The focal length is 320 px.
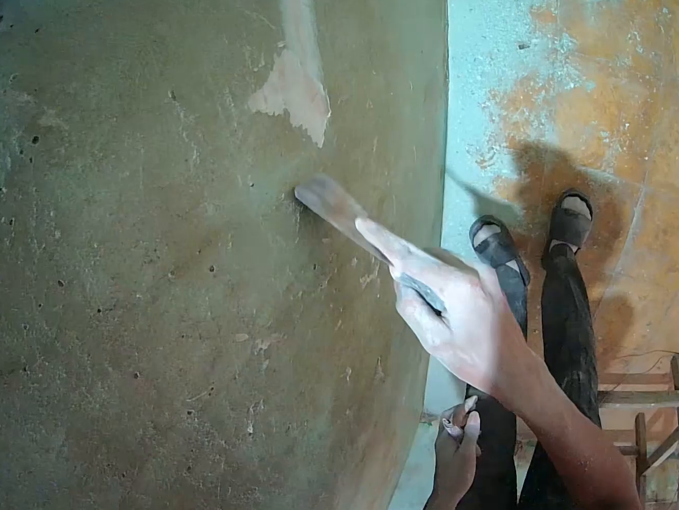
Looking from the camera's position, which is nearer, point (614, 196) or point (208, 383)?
point (208, 383)

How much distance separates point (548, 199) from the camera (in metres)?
0.726

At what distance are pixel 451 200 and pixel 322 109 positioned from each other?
72.5cm

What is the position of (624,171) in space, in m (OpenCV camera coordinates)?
(0.728, -0.253, 0.557)

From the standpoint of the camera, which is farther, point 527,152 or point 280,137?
point 527,152

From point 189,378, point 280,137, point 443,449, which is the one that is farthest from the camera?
point 443,449

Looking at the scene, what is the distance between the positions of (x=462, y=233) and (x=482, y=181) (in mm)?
171

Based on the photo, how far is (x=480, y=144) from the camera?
0.742 metres

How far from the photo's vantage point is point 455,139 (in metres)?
0.767

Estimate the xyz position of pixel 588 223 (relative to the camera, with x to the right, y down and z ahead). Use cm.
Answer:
(67.3, -10.9, 67.1)

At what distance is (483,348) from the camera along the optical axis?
19.4 cm

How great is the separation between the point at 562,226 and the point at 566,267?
14.9 cm

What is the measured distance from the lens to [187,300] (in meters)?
0.145

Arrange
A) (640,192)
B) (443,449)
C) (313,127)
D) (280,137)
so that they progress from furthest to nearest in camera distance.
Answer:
(640,192)
(443,449)
(313,127)
(280,137)

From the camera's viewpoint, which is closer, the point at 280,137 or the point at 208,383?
the point at 208,383

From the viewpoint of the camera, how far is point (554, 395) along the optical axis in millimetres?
191

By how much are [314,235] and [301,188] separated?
49 millimetres

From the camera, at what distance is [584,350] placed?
459 millimetres

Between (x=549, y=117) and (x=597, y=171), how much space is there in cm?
19.6

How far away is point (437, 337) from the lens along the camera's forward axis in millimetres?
210

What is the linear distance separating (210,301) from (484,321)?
0.563 feet

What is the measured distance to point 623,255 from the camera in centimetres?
66.8

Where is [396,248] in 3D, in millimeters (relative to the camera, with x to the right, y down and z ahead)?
(39, -5, 216)
